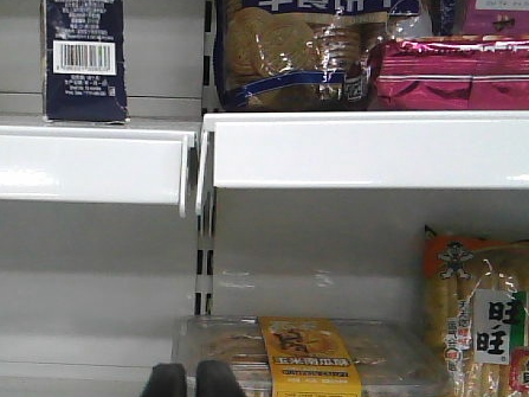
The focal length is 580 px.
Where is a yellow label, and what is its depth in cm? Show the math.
Location: (313, 385)
Edge pixels: (271, 394), (362, 385)
Size in the image = sqrt((362 - 271)**2 + (394 - 385)**2) = 91 px
Real size ~ 7.4 cm
Depth = focal length * real size / size in the image = 580 * 7.4 / 91 = 47.2 cm
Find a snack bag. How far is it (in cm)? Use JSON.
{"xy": [490, 338], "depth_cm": 55.4}
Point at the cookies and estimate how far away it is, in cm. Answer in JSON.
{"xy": [85, 59], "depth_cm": 29.6}
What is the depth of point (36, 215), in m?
0.625
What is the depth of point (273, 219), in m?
0.612
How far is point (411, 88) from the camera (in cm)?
32.8
